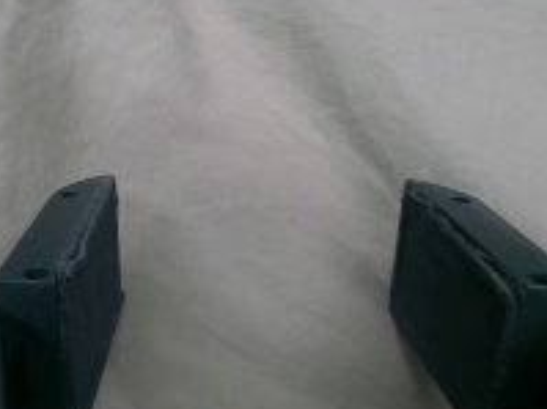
* **distance from camera to point 81,113:** 0.153 metres
* **estimated depth of point 353,83:** 0.157 metres
* **point 446,231–point 509,133 distance:** 0.079 metres
* **point 540,212 distance from lens:** 0.145 metres
* **point 262,28 camera depth:** 0.166 metres
* **camera-to-point 540,325 distance:** 0.076 metres
* **deeper object, point 446,231 vs point 509,133:** point 509,133
